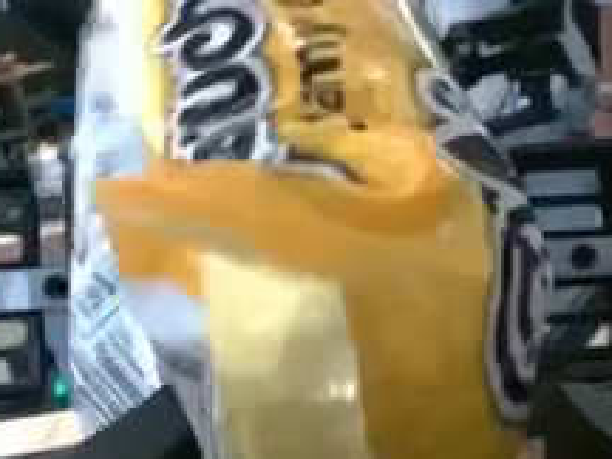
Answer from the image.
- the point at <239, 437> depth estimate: 8.2 centimeters
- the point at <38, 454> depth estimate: 66.4 centimeters
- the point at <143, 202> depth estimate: 9.1 centimeters
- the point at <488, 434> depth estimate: 8.5 centimeters
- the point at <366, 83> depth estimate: 9.6 centimeters
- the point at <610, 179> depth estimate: 22.3 centimeters
